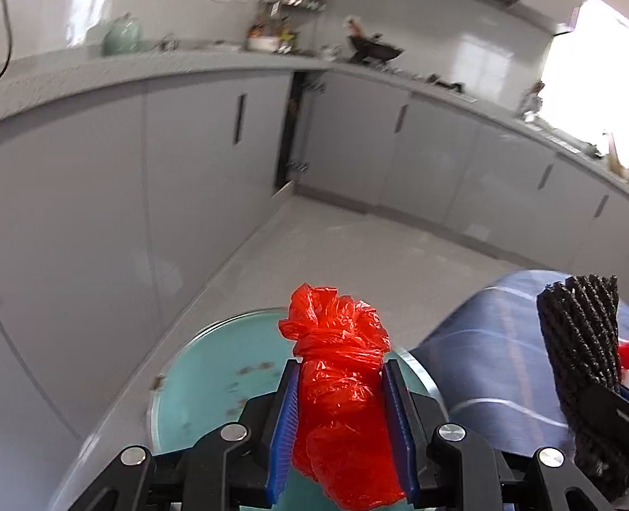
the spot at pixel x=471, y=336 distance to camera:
29.2 centimeters
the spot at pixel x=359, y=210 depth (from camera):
185.3 centimeters
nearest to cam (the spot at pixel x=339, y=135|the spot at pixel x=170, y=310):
the spot at pixel x=170, y=310
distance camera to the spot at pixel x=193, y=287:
100.8 centimeters
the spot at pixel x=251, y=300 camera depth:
115.7 centimeters
